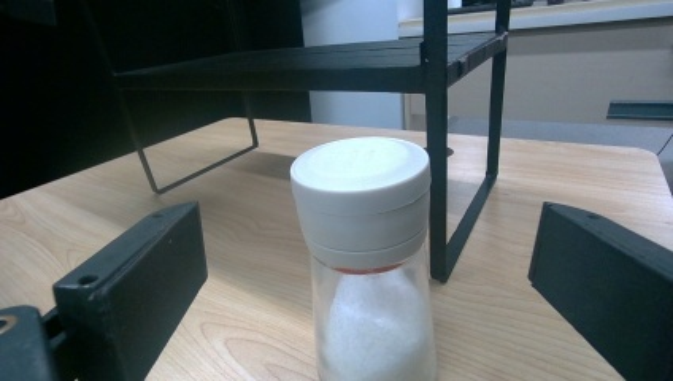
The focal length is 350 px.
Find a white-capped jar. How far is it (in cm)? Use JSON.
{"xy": [361, 177], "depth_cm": 12.8}
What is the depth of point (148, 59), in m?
1.391
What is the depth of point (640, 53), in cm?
112.6
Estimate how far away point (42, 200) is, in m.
0.513
